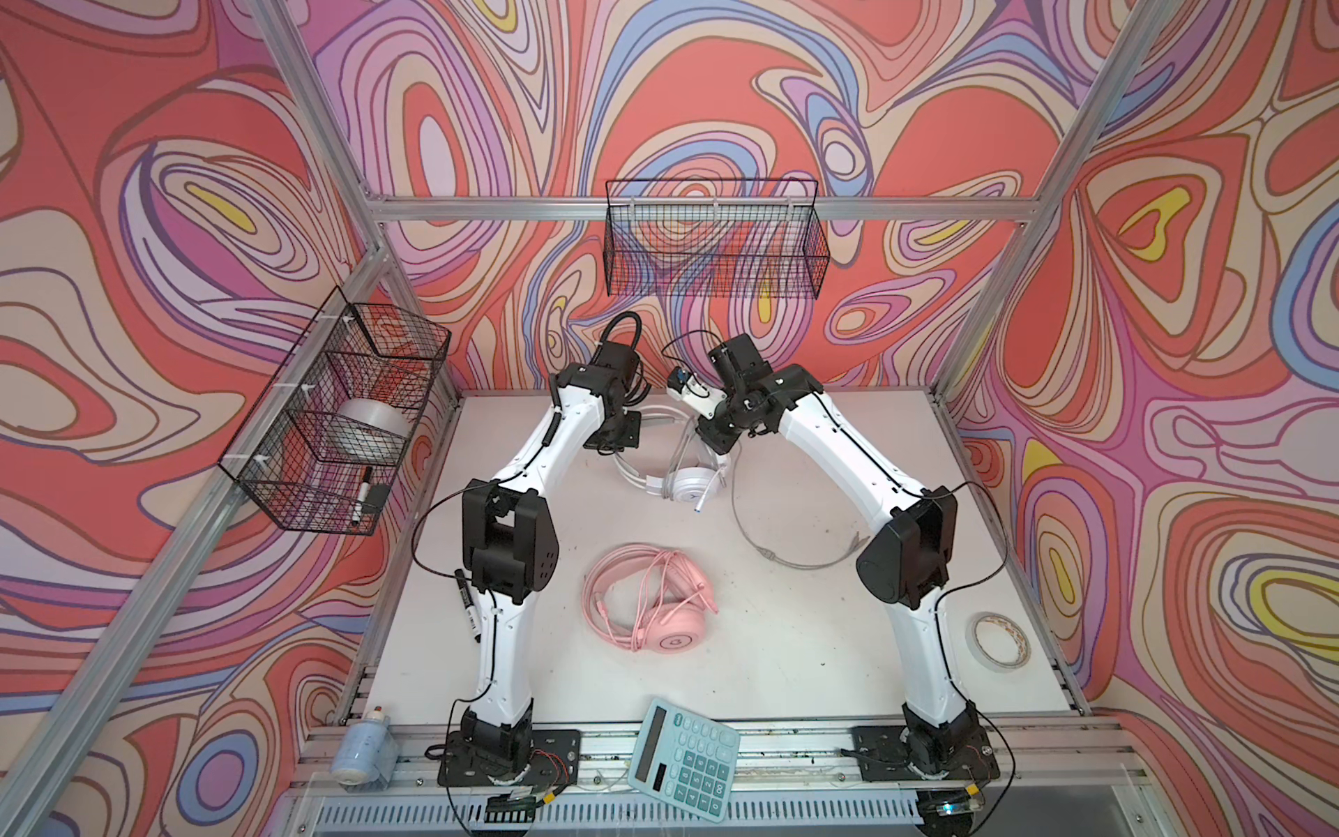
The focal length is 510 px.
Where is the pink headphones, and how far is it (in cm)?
(685, 600), 77.4 cm
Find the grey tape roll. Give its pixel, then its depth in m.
(369, 429), 0.712 m
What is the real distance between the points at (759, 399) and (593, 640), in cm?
49.6
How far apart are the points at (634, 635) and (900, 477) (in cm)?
47.3
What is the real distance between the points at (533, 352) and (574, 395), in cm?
57.8
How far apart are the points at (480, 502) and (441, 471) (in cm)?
61.1
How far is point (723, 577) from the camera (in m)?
0.936
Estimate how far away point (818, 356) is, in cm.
123.1
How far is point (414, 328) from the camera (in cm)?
87.1
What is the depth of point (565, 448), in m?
0.619
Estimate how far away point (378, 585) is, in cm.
96.8
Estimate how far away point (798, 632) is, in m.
0.869
